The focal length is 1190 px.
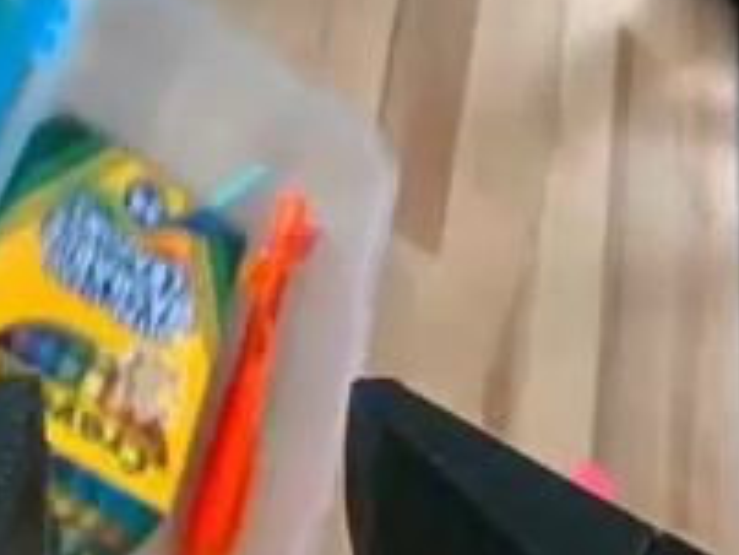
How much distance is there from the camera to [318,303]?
40.0cm

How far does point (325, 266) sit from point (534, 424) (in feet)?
0.409

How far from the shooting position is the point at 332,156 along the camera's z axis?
0.422 m

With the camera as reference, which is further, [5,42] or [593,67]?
[593,67]

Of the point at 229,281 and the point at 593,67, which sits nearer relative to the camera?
the point at 229,281

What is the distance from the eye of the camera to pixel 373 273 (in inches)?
15.88

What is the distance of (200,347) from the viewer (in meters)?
0.335

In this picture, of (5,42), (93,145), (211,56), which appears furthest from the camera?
(211,56)

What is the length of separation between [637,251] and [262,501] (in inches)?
10.91

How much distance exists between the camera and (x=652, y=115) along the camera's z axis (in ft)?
2.084

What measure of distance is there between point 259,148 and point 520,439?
0.150 m

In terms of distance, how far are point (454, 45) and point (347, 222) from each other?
0.534 ft

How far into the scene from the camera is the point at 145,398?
1.034 ft

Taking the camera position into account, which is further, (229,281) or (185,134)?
(185,134)

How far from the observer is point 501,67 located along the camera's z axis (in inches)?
22.28

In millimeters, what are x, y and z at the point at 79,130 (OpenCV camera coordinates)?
(-84, -43, 336)

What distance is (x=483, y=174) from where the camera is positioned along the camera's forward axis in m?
0.524

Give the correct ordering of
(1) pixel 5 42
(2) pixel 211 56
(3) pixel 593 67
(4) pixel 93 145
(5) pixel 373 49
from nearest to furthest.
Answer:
(4) pixel 93 145 → (1) pixel 5 42 → (2) pixel 211 56 → (5) pixel 373 49 → (3) pixel 593 67

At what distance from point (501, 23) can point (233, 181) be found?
21.3 centimetres

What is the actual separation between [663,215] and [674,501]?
0.146 meters

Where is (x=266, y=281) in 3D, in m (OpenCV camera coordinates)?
(-0.035, 0.001, 0.393)

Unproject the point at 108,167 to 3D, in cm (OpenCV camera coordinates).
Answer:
(-7.5, -3.2, 33.7)

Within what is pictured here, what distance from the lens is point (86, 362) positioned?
1.004 ft
